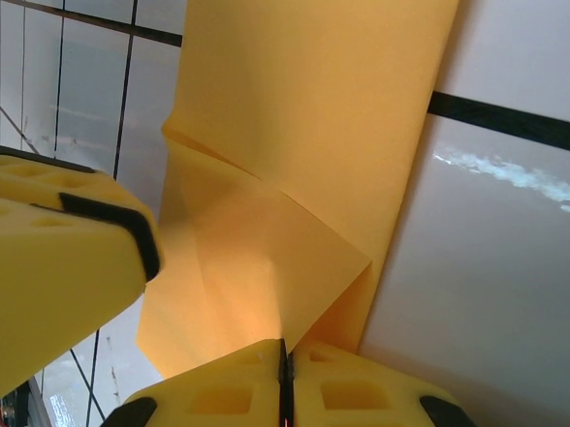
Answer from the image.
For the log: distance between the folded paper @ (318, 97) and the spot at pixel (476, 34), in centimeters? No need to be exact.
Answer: The distance is about 3 cm.
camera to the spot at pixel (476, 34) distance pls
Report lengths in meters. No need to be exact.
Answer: 0.07 m.
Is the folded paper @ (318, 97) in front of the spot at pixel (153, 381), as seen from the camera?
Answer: yes
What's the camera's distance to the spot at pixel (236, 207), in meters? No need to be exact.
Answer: Roughly 0.11 m from the viewpoint.
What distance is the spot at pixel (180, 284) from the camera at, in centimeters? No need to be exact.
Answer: About 14 cm.
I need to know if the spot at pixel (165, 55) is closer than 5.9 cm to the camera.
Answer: no
